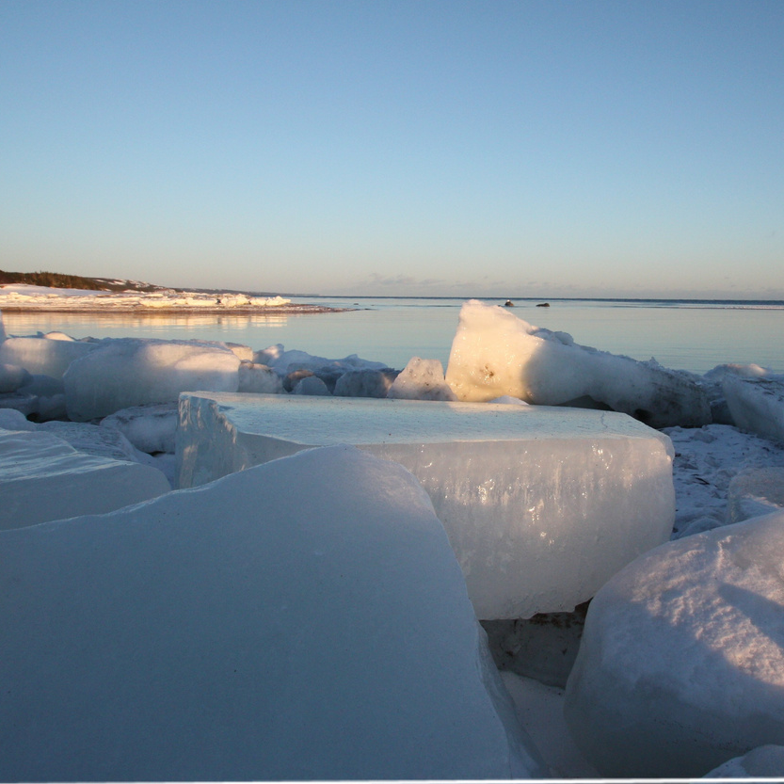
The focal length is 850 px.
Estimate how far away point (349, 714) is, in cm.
107.3
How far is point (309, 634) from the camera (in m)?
1.152
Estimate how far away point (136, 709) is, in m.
1.058
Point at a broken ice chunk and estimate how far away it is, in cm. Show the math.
Position in the image: (476, 480)
Edges: (184, 411), (668, 526)
Size in the image = √((668 - 184)² + (526 - 411)²) = 497 px
Real size ≈ 115.0 cm
Distance = focal length × real size / size in the image = 850 × 115.0 / 497 = 196.7 cm
